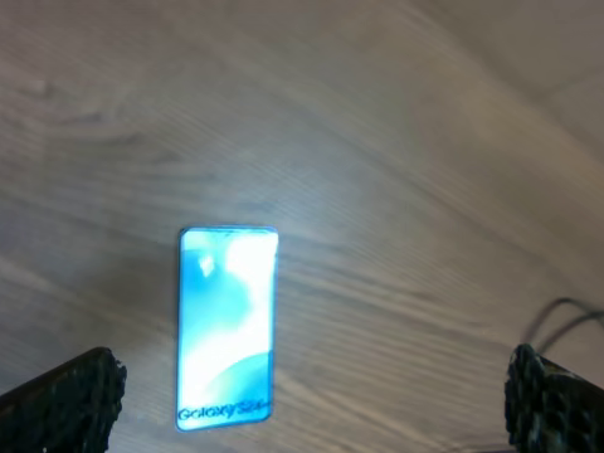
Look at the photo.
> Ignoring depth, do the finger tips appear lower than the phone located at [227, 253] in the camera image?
yes
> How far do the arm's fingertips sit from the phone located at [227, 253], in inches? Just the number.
9.6
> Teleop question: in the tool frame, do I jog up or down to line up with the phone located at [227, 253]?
down
